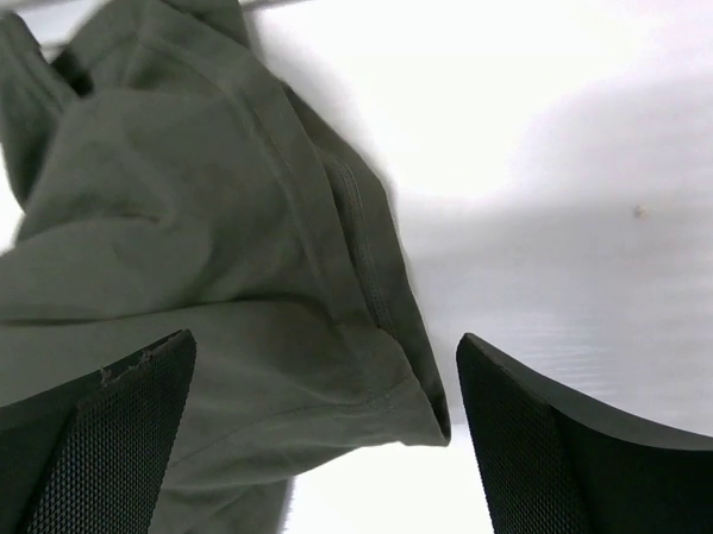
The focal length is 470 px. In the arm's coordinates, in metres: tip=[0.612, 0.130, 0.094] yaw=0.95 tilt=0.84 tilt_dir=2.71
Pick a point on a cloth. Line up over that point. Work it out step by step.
Cloth: pixel (191, 199)
Where the gripper would land: (355, 320)
Gap right in the picture ≈ -0.058 m
Gap up in the picture ≈ 0.048 m
Picture right, in the arm's axes = (cos(yaw), sin(yaw)) = (cos(0.95), sin(0.95)) = (0.582, 0.813)
Picture up, in the arm's axes = (-sin(yaw), cos(yaw)) = (-0.813, 0.582)
Move = gap right × picture right + gap up × picture up = -0.058 × (0.582, 0.813) + 0.048 × (-0.813, 0.582) = (-0.073, -0.019) m
Target = tip + move = (0.612, 0.130) + (-0.073, -0.019) = (0.539, 0.111) m
Distance to move = √((-0.073)² + (-0.019)²) = 0.075 m
Lined up already (within 0.02 m)? 0.075 ≥ 0.02, so no
